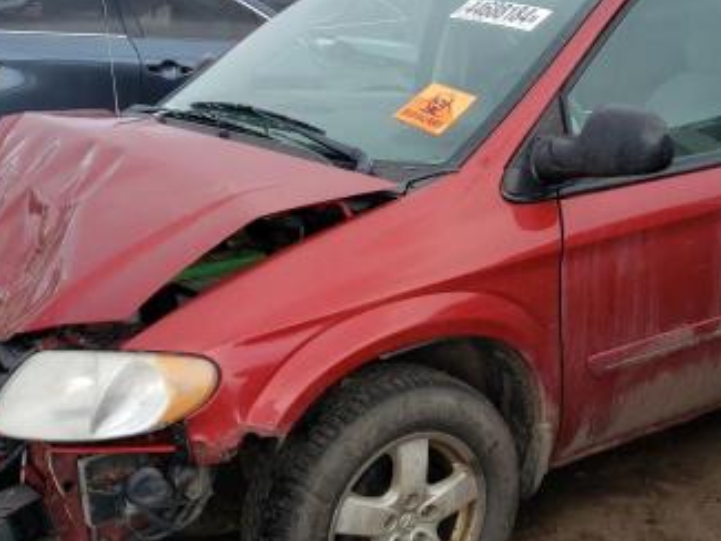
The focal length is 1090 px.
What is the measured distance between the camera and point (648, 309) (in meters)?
2.95

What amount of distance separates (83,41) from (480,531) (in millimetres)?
4660

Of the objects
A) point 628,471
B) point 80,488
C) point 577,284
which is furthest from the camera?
point 628,471

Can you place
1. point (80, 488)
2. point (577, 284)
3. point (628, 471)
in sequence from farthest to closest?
point (628, 471)
point (577, 284)
point (80, 488)

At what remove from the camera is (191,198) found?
2.54 metres

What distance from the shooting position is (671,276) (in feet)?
9.71

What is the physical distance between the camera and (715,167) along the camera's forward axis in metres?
3.04

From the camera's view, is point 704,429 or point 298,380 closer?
point 298,380

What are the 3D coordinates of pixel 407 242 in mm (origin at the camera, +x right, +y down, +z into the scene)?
(110, -65, 2555)

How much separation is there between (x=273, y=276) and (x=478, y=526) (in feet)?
2.82

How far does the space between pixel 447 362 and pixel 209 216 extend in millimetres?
736

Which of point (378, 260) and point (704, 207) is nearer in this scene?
point (378, 260)

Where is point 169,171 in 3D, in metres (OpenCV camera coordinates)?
(-0.45, -0.24, 2.68)

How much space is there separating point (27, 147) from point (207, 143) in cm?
60

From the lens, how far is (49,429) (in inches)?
91.0

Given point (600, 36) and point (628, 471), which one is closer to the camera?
point (600, 36)

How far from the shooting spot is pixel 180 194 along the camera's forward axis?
2.57 m

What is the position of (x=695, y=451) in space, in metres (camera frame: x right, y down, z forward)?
(1.17, 0.63, 3.72)

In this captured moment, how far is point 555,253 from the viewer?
2735 millimetres

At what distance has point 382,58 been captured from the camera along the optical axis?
325 centimetres

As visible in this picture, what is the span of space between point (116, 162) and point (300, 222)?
1.66 feet

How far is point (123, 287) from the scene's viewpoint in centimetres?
240

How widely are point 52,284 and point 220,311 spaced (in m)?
0.41
